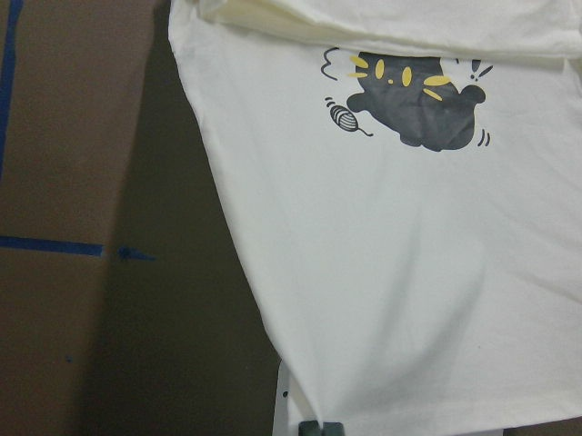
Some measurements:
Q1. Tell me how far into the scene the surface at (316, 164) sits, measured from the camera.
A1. 362 mm

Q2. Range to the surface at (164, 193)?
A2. 383 mm

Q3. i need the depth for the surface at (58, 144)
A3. 364 mm

